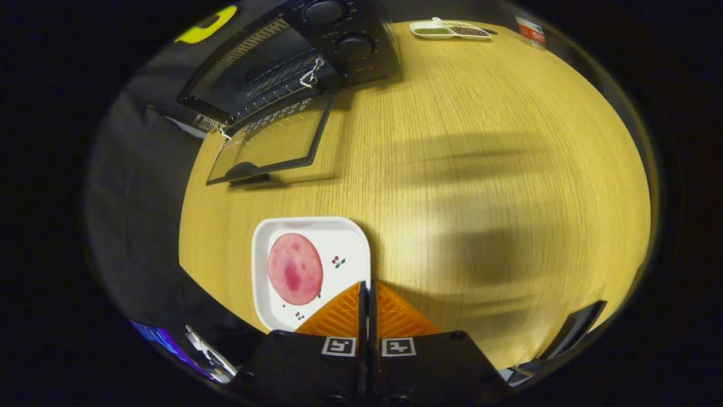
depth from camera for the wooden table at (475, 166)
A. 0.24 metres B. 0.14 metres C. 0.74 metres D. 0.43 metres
B. 0.14 metres
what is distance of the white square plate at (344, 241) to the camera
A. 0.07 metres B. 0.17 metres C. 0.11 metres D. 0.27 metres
B. 0.17 metres
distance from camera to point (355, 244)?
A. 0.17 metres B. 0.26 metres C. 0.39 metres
A. 0.17 metres
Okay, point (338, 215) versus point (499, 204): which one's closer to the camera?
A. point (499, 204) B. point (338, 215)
A. point (499, 204)
